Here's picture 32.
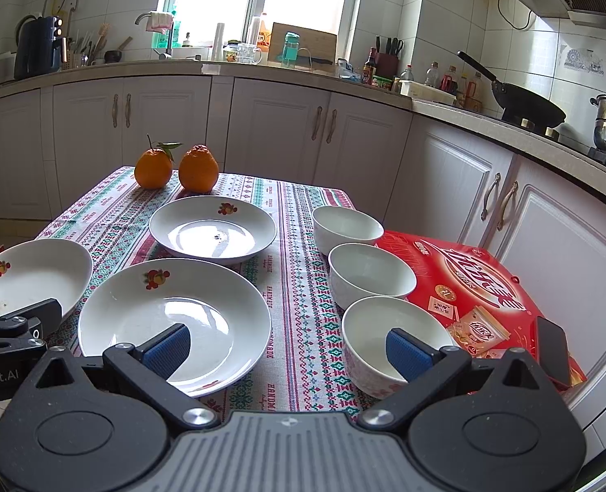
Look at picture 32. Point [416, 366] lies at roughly 0.100 meters from the camera.
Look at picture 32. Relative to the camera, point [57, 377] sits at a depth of 0.058 meters.
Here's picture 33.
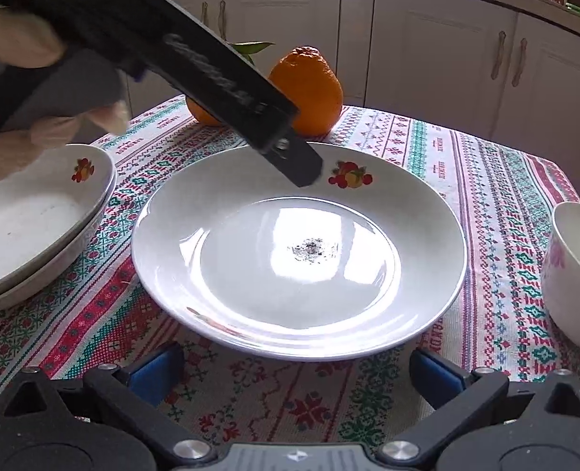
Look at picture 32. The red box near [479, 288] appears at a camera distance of 0.484 meters.
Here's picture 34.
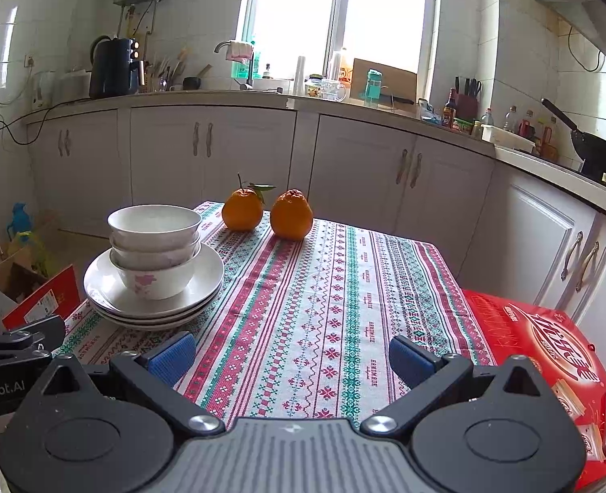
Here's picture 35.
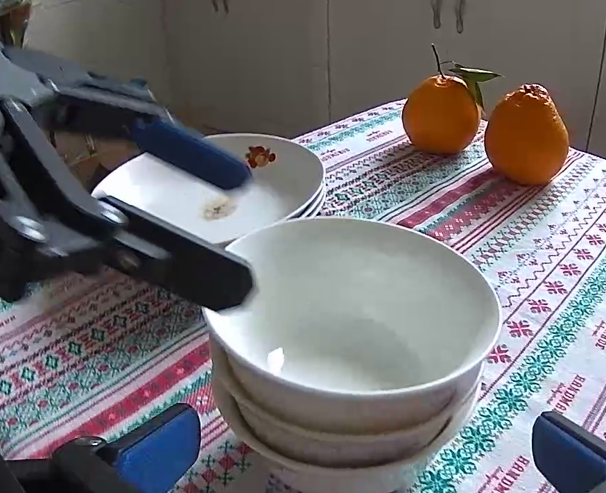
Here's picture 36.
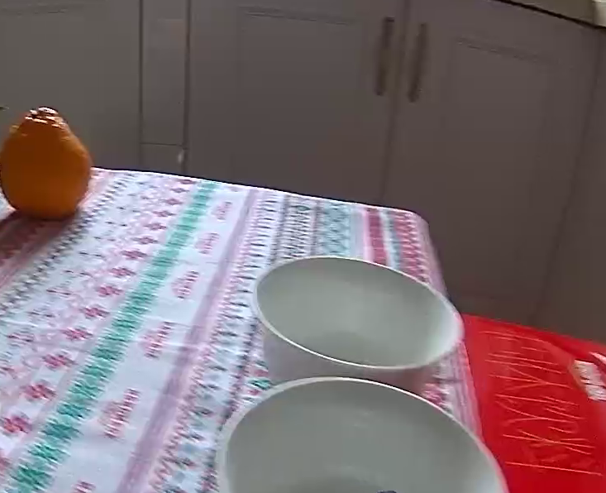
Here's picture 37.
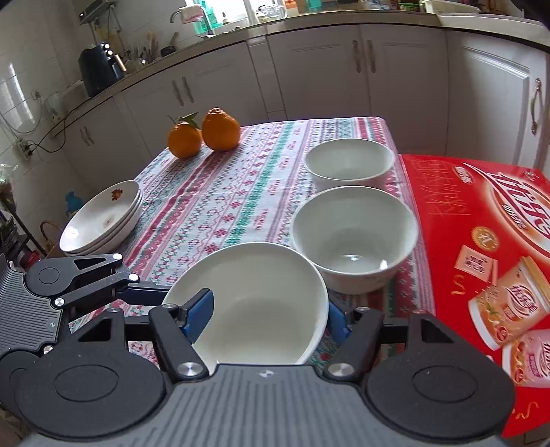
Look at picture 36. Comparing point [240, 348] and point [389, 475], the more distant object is point [240, 348].
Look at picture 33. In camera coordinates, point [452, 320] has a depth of 0.174 meters.
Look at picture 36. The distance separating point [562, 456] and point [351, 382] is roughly 0.163 meters.
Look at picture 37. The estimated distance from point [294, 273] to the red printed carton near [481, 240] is 0.244 meters.
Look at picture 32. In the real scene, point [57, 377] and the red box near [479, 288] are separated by 0.578 meters, point to point.
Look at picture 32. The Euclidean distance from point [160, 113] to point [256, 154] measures 0.438 meters.
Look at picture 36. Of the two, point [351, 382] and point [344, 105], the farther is point [344, 105].
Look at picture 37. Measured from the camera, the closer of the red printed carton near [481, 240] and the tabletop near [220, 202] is the red printed carton.
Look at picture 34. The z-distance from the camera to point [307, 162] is 1.153 meters.
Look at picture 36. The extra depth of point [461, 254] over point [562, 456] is 0.892 meters.
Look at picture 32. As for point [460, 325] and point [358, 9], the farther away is point [358, 9].
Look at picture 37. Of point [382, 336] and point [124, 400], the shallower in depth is point [124, 400].
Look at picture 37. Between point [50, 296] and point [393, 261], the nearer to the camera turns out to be point [50, 296].
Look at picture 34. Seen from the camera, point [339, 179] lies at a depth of 1.170 meters.
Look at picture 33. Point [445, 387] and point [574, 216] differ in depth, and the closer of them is point [445, 387].
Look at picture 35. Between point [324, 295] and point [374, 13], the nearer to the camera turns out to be point [324, 295].
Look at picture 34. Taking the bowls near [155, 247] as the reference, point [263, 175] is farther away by 0.914 meters.
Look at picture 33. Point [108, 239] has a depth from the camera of 0.220 meters.
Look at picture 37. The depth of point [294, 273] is 0.153 meters.
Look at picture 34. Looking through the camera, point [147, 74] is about 1.304 meters away.
